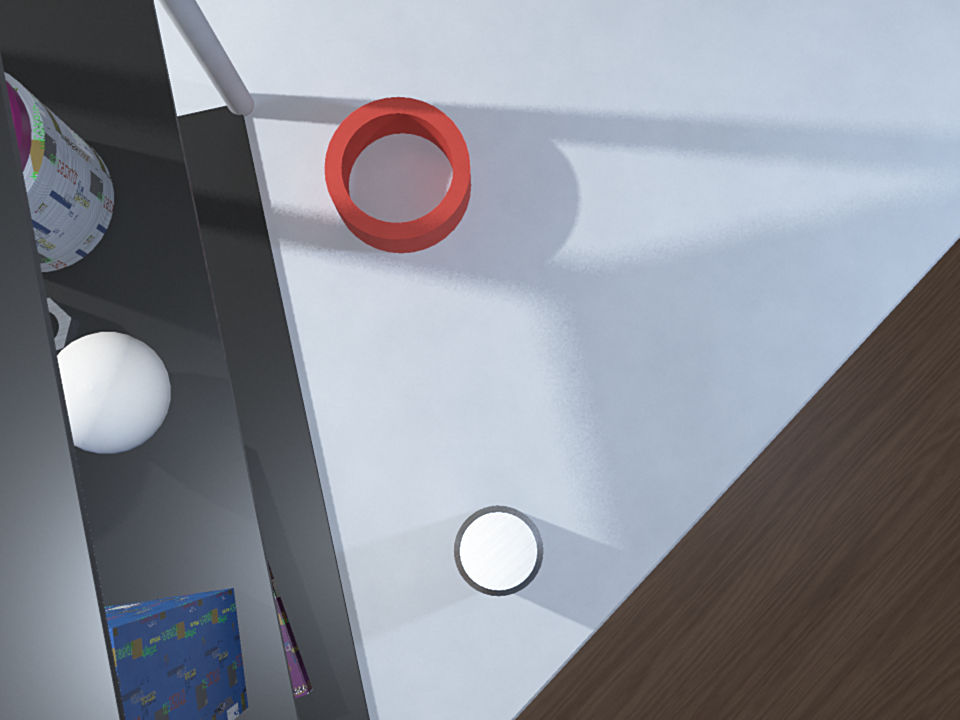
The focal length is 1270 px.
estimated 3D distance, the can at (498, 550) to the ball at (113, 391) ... 27 centimetres.
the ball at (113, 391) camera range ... 57 centimetres.
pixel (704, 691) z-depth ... 147 centimetres.
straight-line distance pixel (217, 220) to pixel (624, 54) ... 32 centimetres.
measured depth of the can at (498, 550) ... 74 centimetres.
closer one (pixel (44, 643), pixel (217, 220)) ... Pixel (44, 643).
